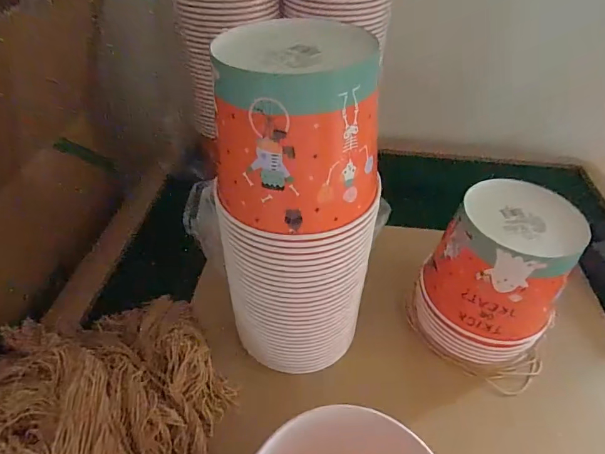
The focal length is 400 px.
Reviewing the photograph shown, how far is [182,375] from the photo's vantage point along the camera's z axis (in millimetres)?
447

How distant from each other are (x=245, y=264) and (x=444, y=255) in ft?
0.781

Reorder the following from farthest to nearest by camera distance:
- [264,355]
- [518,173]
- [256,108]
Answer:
[518,173]
[264,355]
[256,108]

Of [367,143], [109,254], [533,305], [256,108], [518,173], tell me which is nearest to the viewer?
[256,108]

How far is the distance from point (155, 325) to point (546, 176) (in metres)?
0.739

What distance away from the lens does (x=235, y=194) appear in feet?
1.121

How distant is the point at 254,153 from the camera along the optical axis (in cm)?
30.4

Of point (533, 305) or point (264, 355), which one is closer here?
point (533, 305)

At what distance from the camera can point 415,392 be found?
1.792ft

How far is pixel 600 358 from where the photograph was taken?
1.696ft

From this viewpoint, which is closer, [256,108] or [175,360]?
[256,108]

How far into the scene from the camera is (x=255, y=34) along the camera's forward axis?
0.321 m

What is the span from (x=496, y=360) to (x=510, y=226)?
17.2cm

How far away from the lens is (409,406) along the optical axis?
0.544 metres

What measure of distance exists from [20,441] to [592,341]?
0.663 m

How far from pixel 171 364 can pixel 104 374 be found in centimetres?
6.8

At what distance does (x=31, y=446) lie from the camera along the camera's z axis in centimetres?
35.0

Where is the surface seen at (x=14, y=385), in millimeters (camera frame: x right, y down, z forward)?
(-291, 160, 405)

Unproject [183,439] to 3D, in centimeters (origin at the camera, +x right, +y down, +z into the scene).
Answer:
(-12.2, 21.7, 40.9)

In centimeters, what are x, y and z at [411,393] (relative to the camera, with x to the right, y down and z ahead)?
(15.0, 22.8, 54.8)

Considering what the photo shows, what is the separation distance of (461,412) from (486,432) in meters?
0.034

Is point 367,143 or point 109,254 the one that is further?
point 109,254

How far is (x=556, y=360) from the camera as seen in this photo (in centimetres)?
51.6
